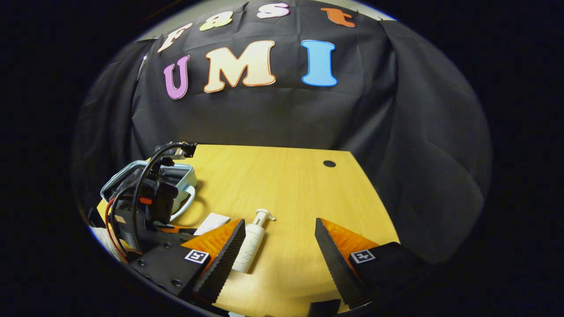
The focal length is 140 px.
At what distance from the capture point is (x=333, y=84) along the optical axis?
50.6 cm

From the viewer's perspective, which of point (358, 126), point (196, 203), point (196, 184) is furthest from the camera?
point (358, 126)

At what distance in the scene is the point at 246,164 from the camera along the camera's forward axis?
1.809 feet

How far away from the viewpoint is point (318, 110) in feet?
1.924

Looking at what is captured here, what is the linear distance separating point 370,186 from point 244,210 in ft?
1.360

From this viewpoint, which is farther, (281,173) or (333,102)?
(333,102)

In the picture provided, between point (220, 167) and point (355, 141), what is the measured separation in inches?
25.99

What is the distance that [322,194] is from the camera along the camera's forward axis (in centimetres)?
39.3

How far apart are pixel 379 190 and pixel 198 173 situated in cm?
100.8

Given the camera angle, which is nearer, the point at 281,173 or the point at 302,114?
the point at 281,173

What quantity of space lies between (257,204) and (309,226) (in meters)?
0.153

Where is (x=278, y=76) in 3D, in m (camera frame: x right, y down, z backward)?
(-0.014, -0.435, -0.513)

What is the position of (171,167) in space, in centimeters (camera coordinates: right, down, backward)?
(-40.1, 1.9, -39.3)

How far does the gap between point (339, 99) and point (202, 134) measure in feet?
2.448

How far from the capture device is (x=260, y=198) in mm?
382

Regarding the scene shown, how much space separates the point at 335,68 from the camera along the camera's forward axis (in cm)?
46.1

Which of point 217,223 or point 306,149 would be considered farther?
point 306,149

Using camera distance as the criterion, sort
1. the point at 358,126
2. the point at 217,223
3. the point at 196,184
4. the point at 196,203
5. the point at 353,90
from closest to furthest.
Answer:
the point at 217,223 < the point at 196,203 < the point at 196,184 < the point at 353,90 < the point at 358,126

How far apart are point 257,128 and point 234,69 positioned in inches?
14.43

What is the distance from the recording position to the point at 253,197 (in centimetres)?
38.4

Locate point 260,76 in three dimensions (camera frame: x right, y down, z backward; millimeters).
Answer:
(-95, -444, -515)

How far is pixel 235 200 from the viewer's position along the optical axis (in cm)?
37.3

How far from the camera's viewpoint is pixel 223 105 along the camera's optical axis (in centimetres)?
59.7
